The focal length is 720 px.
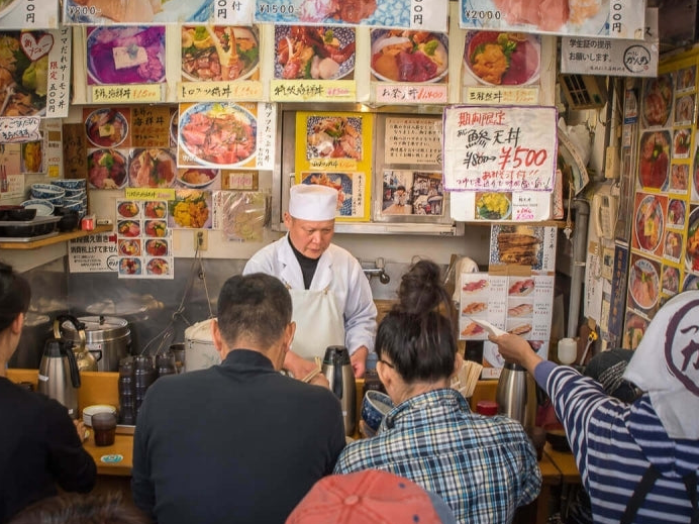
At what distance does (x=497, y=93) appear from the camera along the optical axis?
3.65m

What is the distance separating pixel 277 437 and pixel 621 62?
2.58m

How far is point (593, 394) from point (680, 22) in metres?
2.45

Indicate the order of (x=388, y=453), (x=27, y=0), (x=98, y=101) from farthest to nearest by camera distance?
1. (x=98, y=101)
2. (x=27, y=0)
3. (x=388, y=453)

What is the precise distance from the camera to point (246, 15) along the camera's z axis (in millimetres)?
3073

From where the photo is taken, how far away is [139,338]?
587cm

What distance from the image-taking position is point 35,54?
3665 millimetres

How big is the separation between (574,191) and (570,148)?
348 mm

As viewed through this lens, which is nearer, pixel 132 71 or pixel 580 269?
pixel 132 71

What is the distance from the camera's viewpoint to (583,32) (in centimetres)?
316

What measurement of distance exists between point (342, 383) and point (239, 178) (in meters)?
2.81

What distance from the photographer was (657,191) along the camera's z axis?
12.8 feet

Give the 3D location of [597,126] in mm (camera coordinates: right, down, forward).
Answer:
(1765, -963, 5245)

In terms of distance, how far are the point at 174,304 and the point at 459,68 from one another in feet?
10.6

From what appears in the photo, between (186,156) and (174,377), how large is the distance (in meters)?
2.10

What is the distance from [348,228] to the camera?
5.48m

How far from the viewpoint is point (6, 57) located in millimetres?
3654

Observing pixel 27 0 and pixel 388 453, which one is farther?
pixel 27 0

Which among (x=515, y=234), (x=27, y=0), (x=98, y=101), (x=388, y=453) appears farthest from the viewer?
(x=515, y=234)

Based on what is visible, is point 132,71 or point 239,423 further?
point 132,71

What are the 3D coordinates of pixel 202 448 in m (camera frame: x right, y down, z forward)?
(-0.41, 0.52, 1.99)

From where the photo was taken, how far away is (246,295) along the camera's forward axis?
2312 mm

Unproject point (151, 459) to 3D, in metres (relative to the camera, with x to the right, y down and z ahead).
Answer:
(-0.58, 0.58, 2.09)
